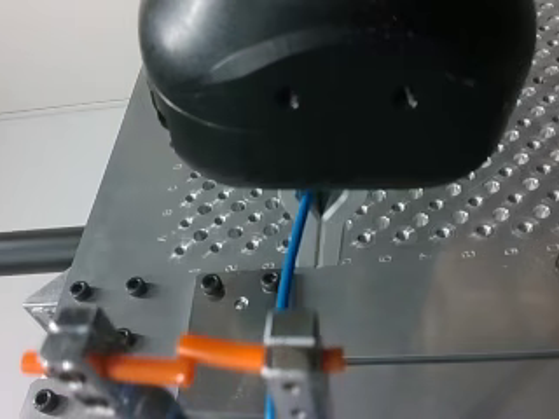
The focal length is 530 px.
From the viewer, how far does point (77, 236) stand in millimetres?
353

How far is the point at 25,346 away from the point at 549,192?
3.752ft

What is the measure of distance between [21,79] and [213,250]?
1526 millimetres

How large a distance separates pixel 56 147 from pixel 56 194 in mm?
204

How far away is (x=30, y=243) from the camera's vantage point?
35.3cm

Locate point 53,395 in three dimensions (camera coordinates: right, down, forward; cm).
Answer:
(-10.4, 8.5, 24.2)

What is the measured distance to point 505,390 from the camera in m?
0.217

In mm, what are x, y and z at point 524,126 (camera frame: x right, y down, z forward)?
(146, -49, 320)

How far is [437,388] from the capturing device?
22.1 centimetres

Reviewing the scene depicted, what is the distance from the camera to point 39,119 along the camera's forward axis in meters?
1.658

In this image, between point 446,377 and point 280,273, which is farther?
point 280,273

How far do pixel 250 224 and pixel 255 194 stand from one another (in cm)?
2.7

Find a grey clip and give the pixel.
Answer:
(290, 341)

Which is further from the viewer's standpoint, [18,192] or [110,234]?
[18,192]

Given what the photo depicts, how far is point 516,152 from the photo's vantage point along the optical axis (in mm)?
307

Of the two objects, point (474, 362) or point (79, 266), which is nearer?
point (474, 362)

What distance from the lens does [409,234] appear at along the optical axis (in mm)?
278

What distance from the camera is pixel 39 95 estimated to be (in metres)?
1.615
